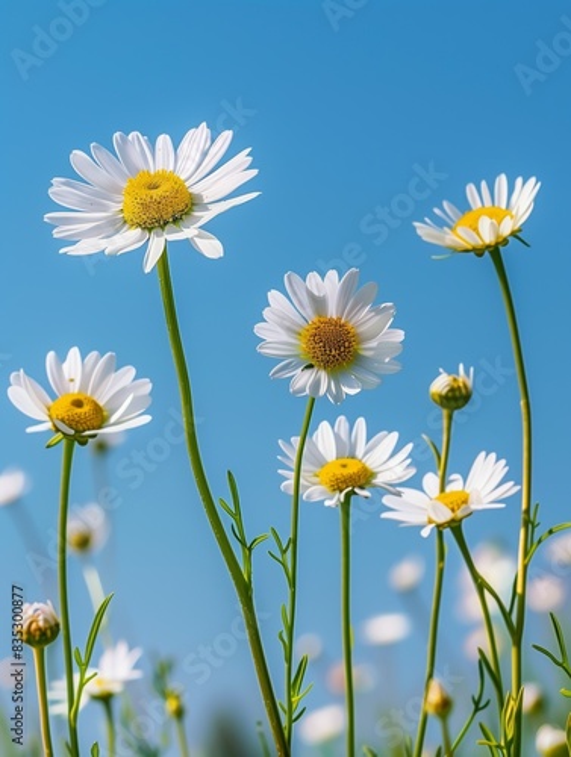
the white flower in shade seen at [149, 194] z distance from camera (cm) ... 31.6
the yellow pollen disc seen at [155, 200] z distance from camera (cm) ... 31.4
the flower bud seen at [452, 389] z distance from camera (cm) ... 34.4
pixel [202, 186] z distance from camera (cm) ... 31.9
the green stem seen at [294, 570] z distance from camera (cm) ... 31.2
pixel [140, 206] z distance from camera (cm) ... 31.4
